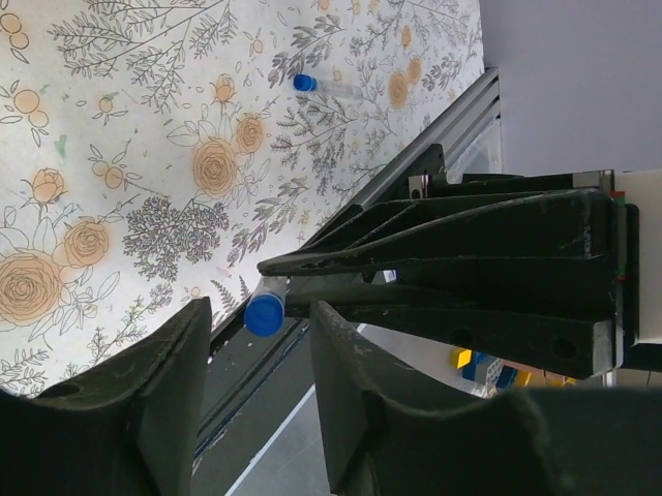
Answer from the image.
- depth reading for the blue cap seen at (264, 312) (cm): 15
